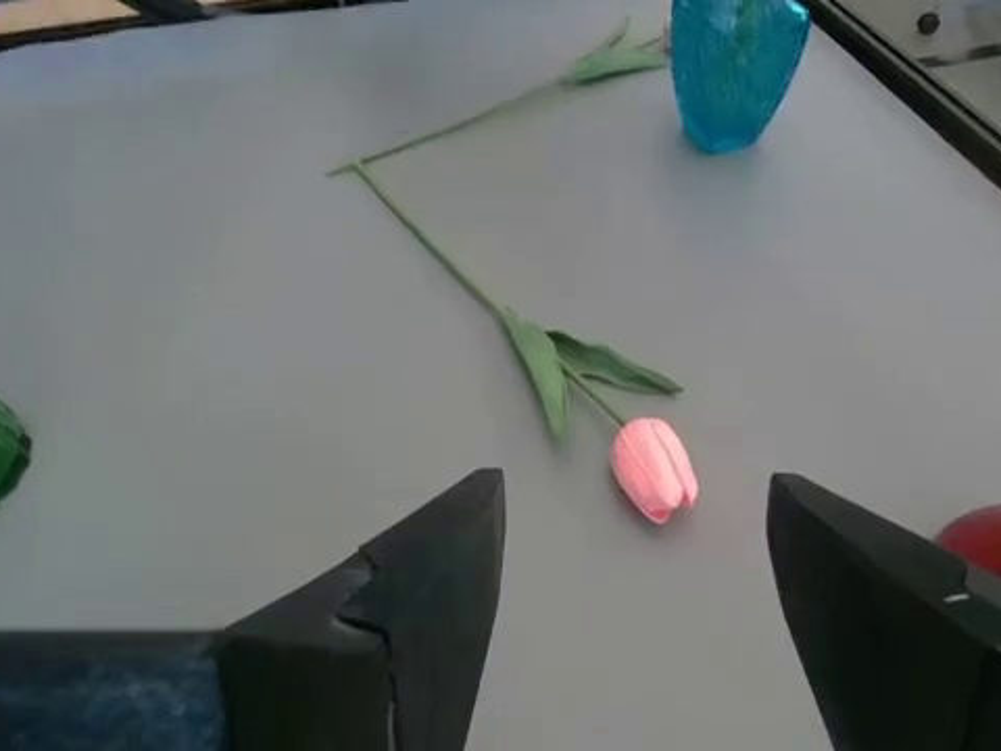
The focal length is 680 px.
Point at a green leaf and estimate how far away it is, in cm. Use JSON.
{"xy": [605, 366], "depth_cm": 35.8}
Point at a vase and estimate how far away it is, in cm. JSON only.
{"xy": [735, 38], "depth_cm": 39.9}
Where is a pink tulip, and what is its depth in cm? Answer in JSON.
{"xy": [651, 466], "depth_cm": 29.6}
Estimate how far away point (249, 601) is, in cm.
28.6
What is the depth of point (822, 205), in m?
0.439
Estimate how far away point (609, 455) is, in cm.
31.6
